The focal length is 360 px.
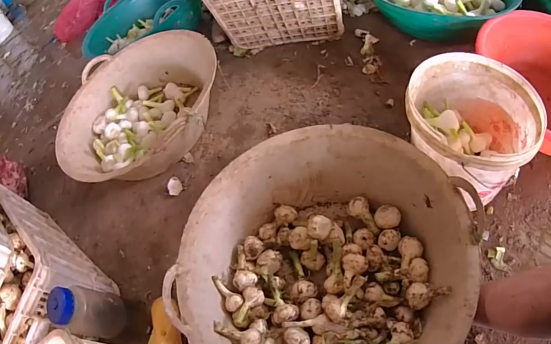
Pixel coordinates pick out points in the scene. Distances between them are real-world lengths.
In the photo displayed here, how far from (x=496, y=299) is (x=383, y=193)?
331 millimetres

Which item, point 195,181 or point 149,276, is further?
point 195,181

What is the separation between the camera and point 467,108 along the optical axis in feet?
2.417

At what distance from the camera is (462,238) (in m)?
0.527

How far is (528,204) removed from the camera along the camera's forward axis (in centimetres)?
68.7

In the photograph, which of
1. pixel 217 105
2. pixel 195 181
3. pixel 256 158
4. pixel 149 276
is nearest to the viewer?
pixel 256 158

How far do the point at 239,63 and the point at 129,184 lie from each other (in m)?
0.512

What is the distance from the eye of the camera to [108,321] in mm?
629

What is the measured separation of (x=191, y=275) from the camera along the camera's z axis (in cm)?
62.3

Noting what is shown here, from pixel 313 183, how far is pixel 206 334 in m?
0.391

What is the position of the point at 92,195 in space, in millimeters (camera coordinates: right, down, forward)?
(-575, 52, 1019)

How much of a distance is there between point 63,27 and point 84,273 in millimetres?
1721

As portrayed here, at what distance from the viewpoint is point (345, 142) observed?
0.700 m

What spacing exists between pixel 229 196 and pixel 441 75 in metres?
0.506

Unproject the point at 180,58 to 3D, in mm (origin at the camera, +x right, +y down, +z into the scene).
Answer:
(-308, -376, 1099)

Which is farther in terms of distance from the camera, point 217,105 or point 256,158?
point 217,105

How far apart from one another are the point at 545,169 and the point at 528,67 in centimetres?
32.0

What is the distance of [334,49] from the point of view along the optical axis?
1059 mm

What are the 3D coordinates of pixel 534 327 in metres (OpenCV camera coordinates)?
(0.345, 0.192, 0.349)

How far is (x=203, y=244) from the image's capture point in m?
0.671

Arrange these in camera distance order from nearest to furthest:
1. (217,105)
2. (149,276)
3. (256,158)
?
(256,158) → (149,276) → (217,105)

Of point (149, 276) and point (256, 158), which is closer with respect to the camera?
point (256, 158)

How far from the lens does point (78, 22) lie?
1866 mm
